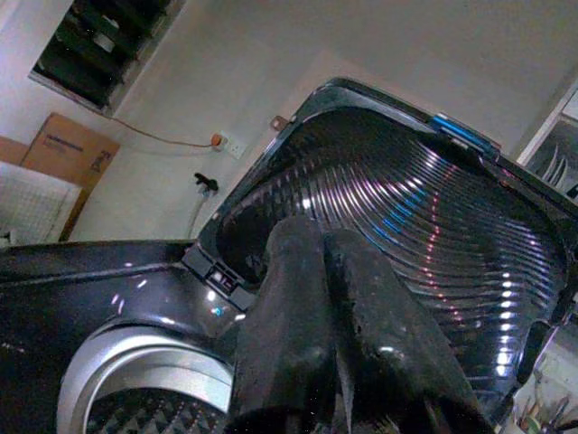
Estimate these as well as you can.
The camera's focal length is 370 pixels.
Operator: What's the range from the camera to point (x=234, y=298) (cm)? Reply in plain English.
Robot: Around 55.7 centimeters.
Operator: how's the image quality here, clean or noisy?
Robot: It's noisy and grainy, with bright glare spots on the shiny black surfaces.
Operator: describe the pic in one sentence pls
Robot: A dark two-fingered gripper reaches over a glossy black machine with a round metal drum and a raised ridged lid, in a room with pale walls, a cardboard box and a louvred window.
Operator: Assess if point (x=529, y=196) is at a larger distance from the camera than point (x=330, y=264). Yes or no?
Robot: Yes.
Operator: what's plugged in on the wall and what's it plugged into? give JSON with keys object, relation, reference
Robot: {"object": "orange plug", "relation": "in", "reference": "wall socket"}
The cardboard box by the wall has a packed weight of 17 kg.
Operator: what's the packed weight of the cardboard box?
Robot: The cardboard box has a packed weight of 17 kg.
